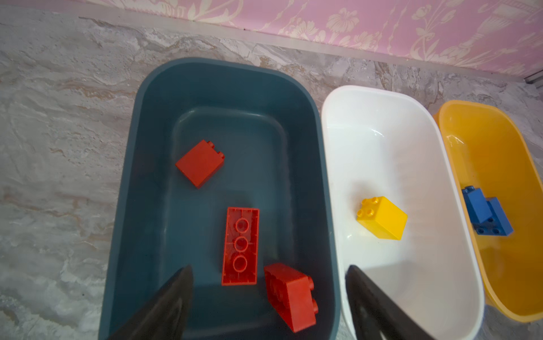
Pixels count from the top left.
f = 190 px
If the goal is to move the gripper toward the yellow lego at x=381, y=216, is the correct sideways direction left or right?
right
Which way do you shift the gripper sideways to narrow the gap between it and the white tub at x=383, y=143?
right
Which way does the white tub at x=383, y=143 have to go in the picture to reach the yellow lego at x=381, y=216? Up or down?
down
